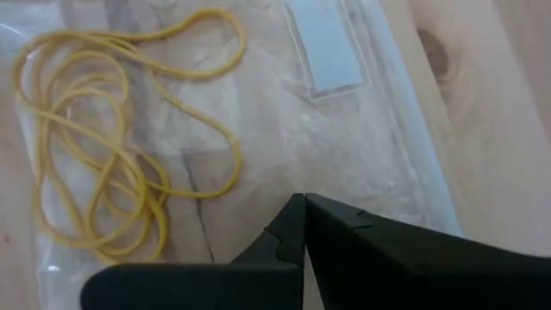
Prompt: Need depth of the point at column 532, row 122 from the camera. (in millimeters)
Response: Roughly 124 mm.

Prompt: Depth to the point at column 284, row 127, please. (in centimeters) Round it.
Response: Depth: 11 cm.

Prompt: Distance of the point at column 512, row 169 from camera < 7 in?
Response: yes

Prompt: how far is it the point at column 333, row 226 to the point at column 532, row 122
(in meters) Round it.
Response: ~0.12 m

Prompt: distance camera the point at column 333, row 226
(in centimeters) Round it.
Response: Depth: 7 cm.

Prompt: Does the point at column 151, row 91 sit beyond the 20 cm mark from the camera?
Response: no

